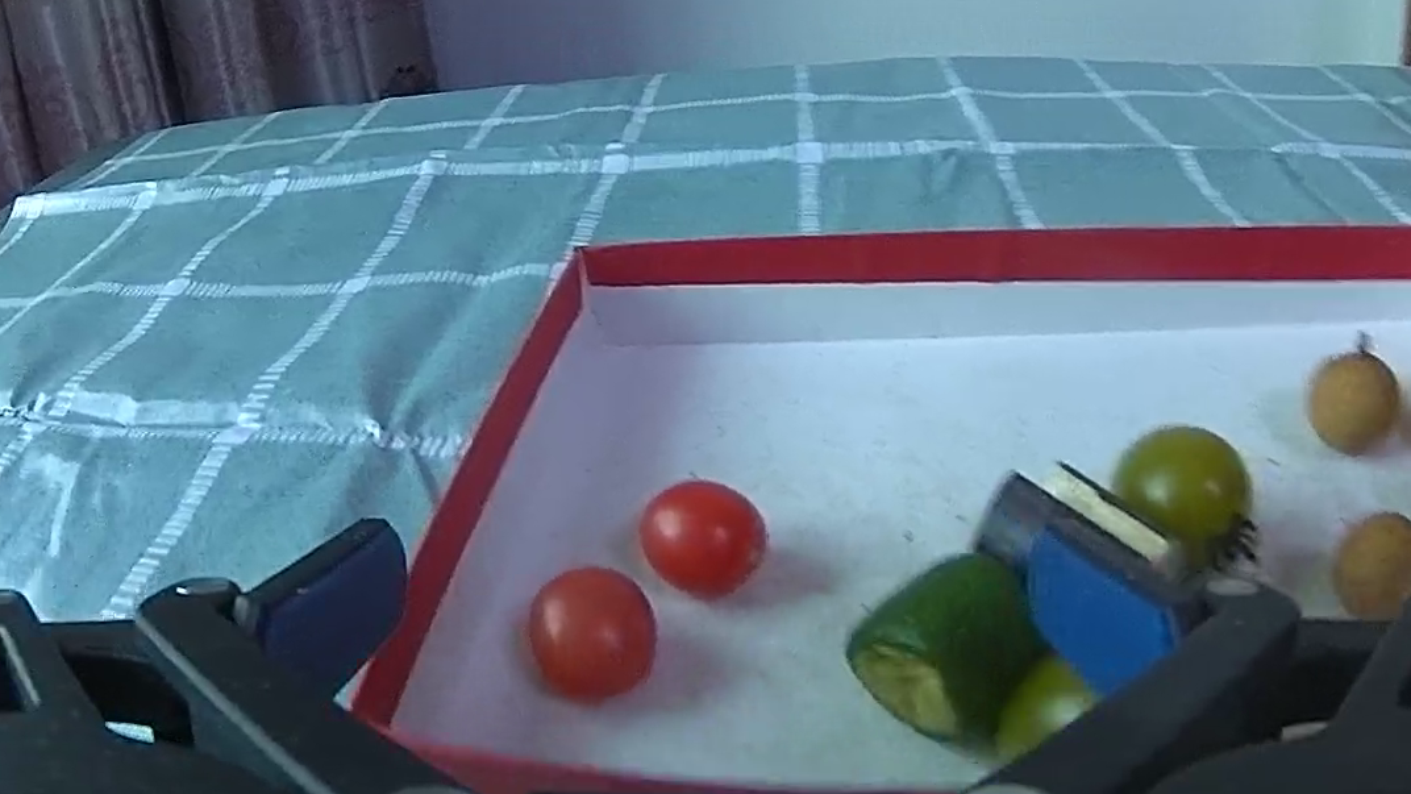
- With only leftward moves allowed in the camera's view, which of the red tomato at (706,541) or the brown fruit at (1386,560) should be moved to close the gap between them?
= the brown fruit
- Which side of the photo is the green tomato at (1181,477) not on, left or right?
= left
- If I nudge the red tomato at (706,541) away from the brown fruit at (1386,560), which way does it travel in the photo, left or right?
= left
